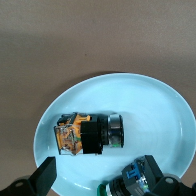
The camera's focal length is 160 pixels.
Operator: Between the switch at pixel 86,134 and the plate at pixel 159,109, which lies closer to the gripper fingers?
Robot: the switch
